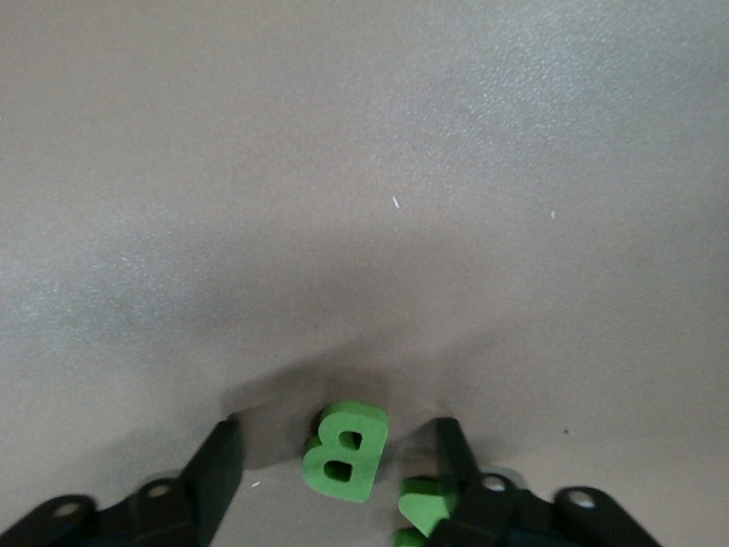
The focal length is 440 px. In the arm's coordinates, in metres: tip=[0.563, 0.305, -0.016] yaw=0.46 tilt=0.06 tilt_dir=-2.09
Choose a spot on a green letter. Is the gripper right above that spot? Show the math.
Green letter: pixel (340, 464)
Spot straight below the gripper: (338, 435)
Offset right in the image ≈ 0.002 m
Offset up in the image ≈ -0.005 m
Image right, in the arm's axes = (cos(yaw), sin(yaw)) = (cos(0.46), sin(0.46)) = (0.896, 0.444)
Image up, in the arm's axes = (-sin(yaw), cos(yaw)) = (-0.444, 0.896)
Move = offset right × image right + offset up × image up = 0.002 × (0.896, 0.444) + (-0.005) × (-0.444, 0.896) = (0.004, -0.004) m
New position = tip + move = (0.563, 0.305) + (0.004, -0.004) = (0.567, 0.301) m
Distance to move = √(0.004² + (-0.004)²) = 0.006 m
Lined up (within 0.02 m)? 0.006 < 0.02, so yes
